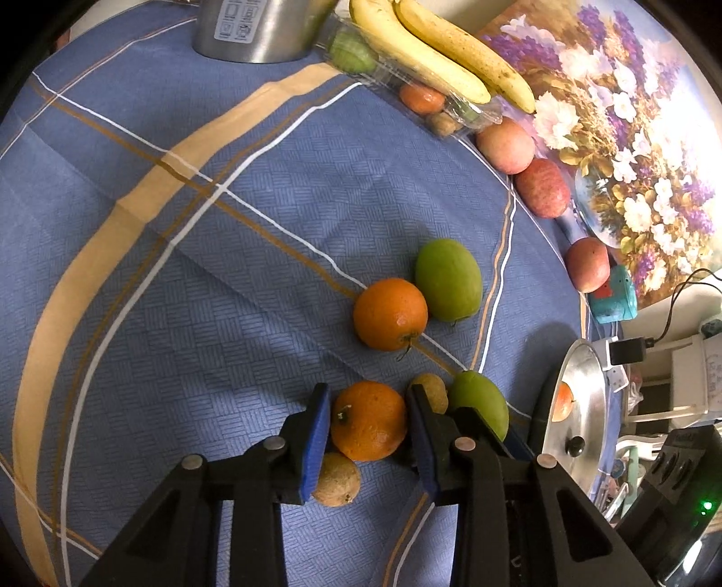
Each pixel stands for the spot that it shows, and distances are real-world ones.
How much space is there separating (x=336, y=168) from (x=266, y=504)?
0.564 feet

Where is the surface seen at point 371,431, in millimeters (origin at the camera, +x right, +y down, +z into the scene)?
(2, 46, 104)

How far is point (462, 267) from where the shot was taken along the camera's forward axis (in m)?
0.144

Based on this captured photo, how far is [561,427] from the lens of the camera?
0.241 meters

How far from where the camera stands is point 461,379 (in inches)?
5.96

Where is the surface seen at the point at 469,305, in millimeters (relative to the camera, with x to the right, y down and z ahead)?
(58, -6, 148)

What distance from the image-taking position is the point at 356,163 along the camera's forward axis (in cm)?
16.3

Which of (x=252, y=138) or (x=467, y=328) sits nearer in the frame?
(x=252, y=138)

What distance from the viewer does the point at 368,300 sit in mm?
124

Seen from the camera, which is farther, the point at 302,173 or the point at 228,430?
the point at 302,173

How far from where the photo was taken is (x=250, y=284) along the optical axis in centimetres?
12.0

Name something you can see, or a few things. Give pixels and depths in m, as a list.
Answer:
- orange (368, 420): 0.105 m
- small brownish fruit (339, 481): 0.103 m

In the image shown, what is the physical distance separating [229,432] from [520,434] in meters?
0.220

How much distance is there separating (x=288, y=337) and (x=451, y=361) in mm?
102

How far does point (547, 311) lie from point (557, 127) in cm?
24.5

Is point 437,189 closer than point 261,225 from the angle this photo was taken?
No

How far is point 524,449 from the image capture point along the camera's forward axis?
13.9 centimetres

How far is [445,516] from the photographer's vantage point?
147 mm
